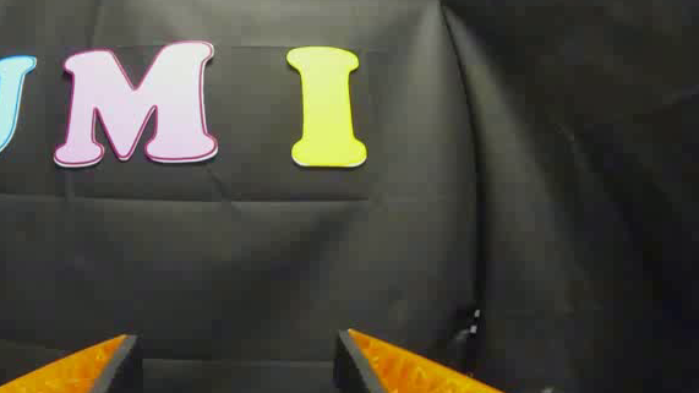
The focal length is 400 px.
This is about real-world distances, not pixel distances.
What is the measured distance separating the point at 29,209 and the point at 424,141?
2.975 feet

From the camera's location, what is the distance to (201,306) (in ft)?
2.384

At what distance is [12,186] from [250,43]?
0.681 metres

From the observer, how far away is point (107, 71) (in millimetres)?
751

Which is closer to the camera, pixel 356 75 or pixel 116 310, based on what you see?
pixel 116 310

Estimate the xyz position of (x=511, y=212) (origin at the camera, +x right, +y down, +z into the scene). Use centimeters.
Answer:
(36.0, 4.4, 83.8)

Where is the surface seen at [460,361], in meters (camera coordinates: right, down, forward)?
(0.288, 0.443, 0.859)

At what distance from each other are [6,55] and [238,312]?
0.951 meters

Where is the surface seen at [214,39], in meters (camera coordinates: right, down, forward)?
(-0.300, -0.424, 0.835)

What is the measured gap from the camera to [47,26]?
73.7 cm

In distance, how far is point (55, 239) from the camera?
67.0cm

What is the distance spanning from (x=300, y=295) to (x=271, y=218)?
0.188 m

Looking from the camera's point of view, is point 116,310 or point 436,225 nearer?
point 116,310

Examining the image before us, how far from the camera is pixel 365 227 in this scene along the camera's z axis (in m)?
0.838

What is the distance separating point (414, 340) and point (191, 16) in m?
1.015

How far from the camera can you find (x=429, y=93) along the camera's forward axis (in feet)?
3.095

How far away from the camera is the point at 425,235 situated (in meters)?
0.873

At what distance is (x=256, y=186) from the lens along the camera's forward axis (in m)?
0.792

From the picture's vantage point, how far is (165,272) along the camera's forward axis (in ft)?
2.360

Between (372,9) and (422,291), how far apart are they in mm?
815

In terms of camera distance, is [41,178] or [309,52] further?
[309,52]
